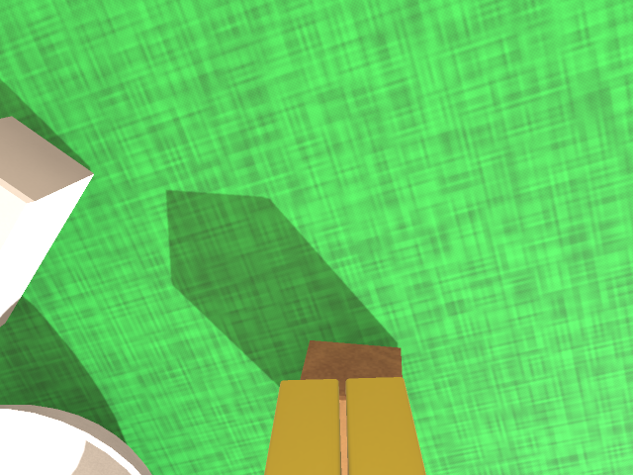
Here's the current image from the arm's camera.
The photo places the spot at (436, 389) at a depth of 20 centimetres.
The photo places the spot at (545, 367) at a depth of 19 centimetres.
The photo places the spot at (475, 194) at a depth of 17 centimetres.
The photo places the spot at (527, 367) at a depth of 19 centimetres.
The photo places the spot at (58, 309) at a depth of 20 centimetres.
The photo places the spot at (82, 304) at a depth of 20 centimetres.
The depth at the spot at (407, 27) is 16 centimetres.
